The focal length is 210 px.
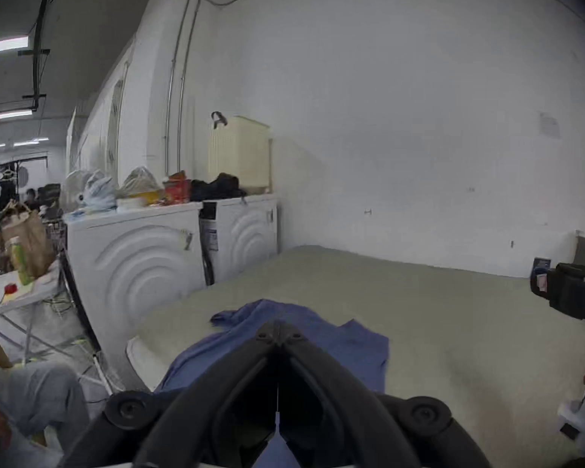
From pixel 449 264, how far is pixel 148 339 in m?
1.489

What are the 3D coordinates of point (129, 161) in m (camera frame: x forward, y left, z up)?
(1.664, 1.627, 0.737)

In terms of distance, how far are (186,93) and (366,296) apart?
7.467 feet

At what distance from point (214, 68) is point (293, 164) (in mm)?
1392

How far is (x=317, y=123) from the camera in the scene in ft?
4.279

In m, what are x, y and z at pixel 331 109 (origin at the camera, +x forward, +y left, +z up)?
(1.238, -0.265, 0.815)

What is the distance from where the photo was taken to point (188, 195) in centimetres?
91.5

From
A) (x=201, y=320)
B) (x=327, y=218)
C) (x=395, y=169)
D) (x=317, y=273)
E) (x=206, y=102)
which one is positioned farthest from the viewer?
(x=206, y=102)

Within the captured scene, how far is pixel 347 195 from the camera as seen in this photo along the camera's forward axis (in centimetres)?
131.8

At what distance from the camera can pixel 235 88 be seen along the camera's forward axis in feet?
5.082

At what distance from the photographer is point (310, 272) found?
1017mm

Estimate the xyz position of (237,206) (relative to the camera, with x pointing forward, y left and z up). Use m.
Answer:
(1.110, 0.293, 0.149)

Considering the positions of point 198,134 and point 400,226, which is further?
point 198,134

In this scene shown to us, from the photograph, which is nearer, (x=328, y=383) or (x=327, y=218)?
(x=328, y=383)

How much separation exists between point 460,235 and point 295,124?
4.223 ft

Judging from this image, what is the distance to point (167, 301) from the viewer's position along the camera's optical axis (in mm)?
785

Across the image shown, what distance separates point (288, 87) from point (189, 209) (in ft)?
3.819

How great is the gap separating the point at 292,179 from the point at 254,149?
34.3cm

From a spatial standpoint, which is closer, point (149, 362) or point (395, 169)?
point (149, 362)

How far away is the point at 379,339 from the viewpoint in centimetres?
52.3

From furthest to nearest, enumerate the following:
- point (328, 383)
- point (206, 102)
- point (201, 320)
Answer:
1. point (206, 102)
2. point (201, 320)
3. point (328, 383)

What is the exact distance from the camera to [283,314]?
64.4cm

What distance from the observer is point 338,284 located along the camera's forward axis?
0.887 m
